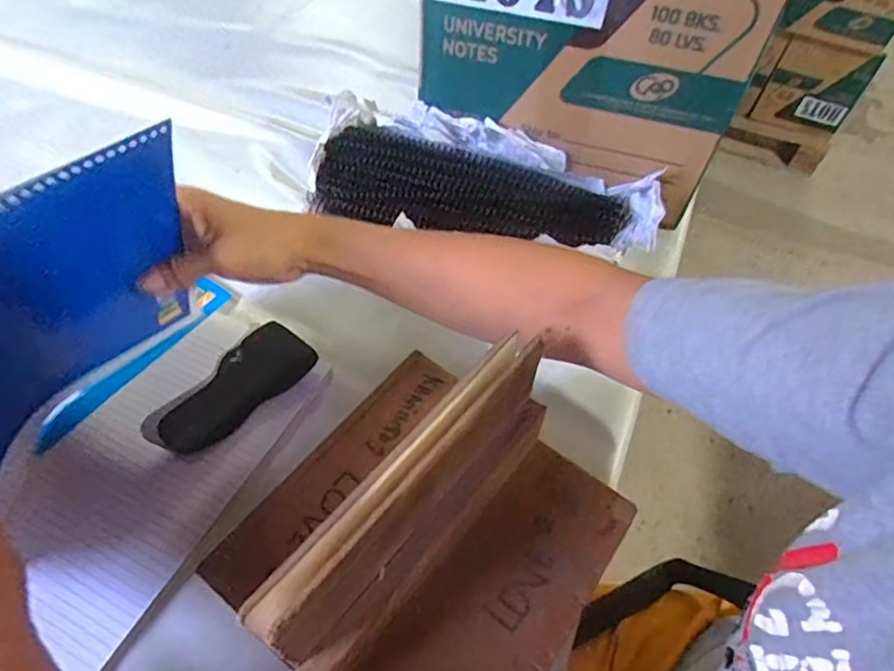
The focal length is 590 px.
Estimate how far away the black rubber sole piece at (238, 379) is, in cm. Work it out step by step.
Edge pixels: (163, 447), (298, 336)
True span ≈ 13.1 cm
Span in pixels = √((298 − 163)² + (447 − 336)²) = 175 px
Depth = focal length × true span ÷ span in pixels = 590 × 13.1 ÷ 175 = 44.2 cm
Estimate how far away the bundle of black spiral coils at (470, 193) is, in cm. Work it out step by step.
Edge pixels: (317, 164), (627, 226)
True span ≈ 29.1 cm
Span in pixels = √((627 − 317)² + (226 − 164)²) = 316 px
Depth = focal length × true span ÷ span in pixels = 590 × 29.1 ÷ 316 = 54.3 cm
